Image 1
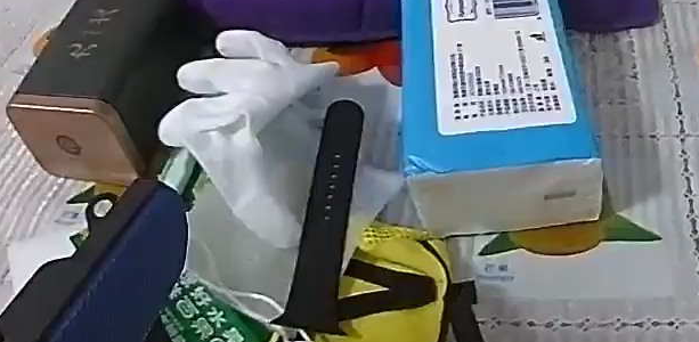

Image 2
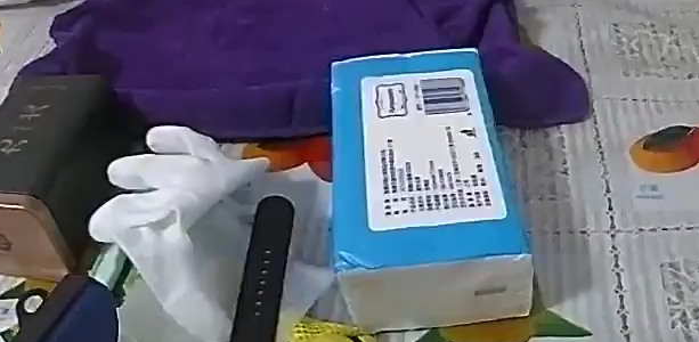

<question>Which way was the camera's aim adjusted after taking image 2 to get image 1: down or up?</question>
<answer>down</answer>
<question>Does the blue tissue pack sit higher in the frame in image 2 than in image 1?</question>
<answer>no</answer>
